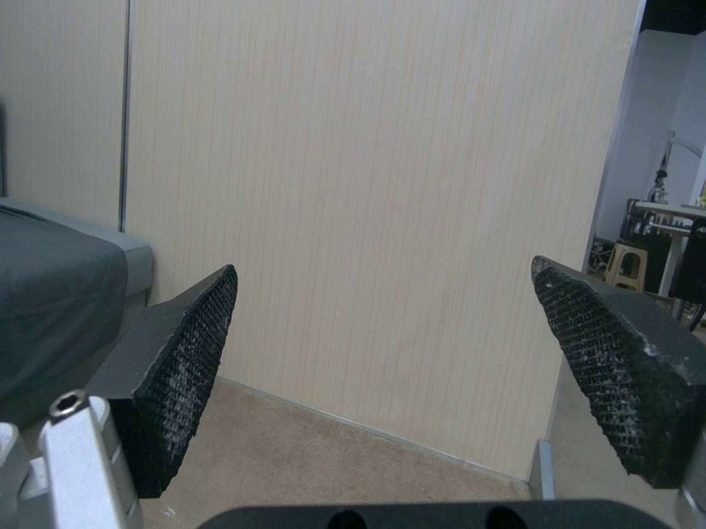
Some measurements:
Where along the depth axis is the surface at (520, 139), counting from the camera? approximately 0.887 metres
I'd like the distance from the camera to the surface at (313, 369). approximately 1.075 metres
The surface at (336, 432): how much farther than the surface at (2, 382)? approximately 0.326 metres
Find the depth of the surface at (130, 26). approximately 1.029 metres
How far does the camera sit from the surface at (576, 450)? approximately 1.197 metres
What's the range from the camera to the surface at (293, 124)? approximately 0.987 metres
